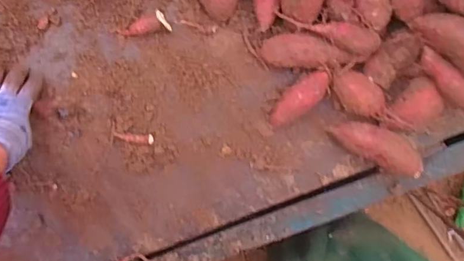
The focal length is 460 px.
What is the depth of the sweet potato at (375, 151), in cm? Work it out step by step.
Edges: (329, 126), (421, 172)
True size ~ 13.3 cm
Size in pixels = sqrt((421 - 329)**2 + (172 - 126)**2) = 103 px
Depth = focal length * true size / size in pixels = 460 * 13.3 / 103 = 59.4 cm
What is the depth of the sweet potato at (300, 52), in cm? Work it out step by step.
Edges: (259, 53), (351, 56)
True size ~ 12.2 cm
Size in pixels = sqrt((351 - 259)**2 + (56 - 53)**2) = 92 px
Depth = focal length * true size / size in pixels = 460 * 12.2 / 92 = 61.0 cm
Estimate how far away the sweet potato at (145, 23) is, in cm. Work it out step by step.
Edges: (117, 31), (171, 25)
True size ~ 7.3 cm
Size in pixels = sqrt((171 - 117)**2 + (31 - 25)**2) = 54 px
Depth = focal length * true size / size in pixels = 460 * 7.3 / 54 = 62.2 cm
